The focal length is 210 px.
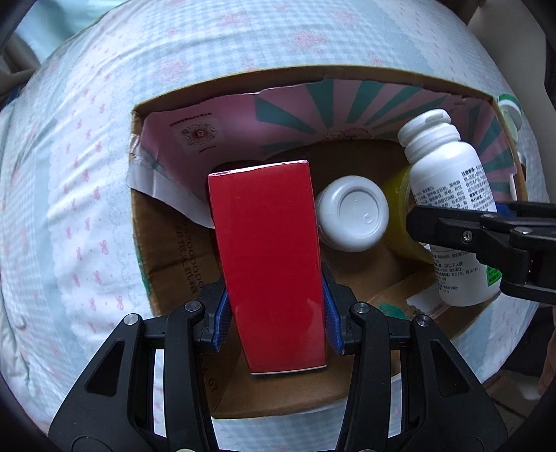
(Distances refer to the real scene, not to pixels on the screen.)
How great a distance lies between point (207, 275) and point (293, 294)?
76mm

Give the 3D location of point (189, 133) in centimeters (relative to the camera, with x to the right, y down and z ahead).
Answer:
(-5.6, -5.0, 12.0)

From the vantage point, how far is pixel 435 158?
0.086 m

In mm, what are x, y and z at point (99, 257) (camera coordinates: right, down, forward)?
(-191, 48, 166)

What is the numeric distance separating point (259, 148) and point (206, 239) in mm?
81

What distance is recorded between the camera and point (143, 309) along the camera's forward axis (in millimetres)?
165

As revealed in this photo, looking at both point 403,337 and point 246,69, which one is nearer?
point 403,337

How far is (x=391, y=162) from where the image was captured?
18.8 centimetres

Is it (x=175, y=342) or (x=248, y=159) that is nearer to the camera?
(x=175, y=342)

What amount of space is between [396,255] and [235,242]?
6.41 inches

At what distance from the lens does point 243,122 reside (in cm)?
12.2

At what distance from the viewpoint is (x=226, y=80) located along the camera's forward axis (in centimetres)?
9.0

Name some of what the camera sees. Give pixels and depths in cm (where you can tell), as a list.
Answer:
- pill bottle [448, 184]: 8.1 cm
- white-capped bottle [351, 212]: 13.9 cm
- open cardboard box [163, 243]: 9.7 cm
- tall red box [268, 257]: 8.4 cm
- small green-and-white jar [511, 115]

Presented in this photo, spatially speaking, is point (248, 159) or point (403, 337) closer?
point (403, 337)

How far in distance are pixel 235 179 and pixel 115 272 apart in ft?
0.617

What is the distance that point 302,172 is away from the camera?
82 mm

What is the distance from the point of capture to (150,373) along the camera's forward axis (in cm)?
5.2

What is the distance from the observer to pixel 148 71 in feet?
0.625
